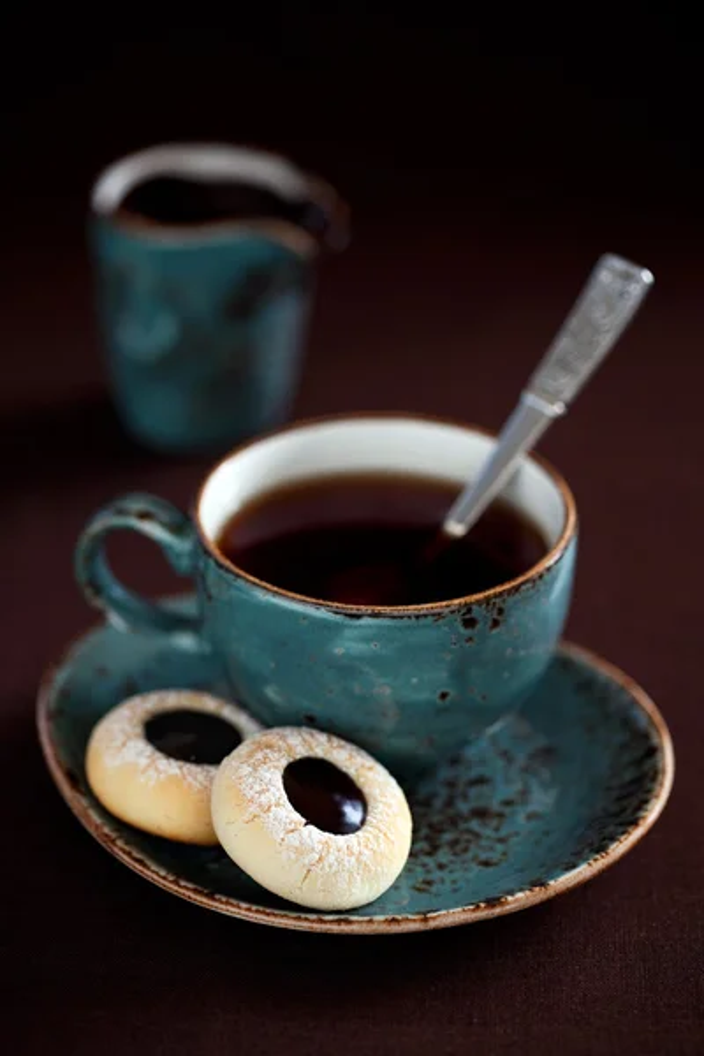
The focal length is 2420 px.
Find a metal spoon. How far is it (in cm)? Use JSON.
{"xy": [557, 377], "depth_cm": 60.7}
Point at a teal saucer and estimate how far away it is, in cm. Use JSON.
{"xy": [462, 814], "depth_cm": 58.4}
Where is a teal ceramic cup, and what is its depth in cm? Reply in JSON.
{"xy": [354, 645], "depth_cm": 55.0}
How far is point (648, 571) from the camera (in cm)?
70.8
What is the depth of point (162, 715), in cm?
57.8
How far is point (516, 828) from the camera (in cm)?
57.8
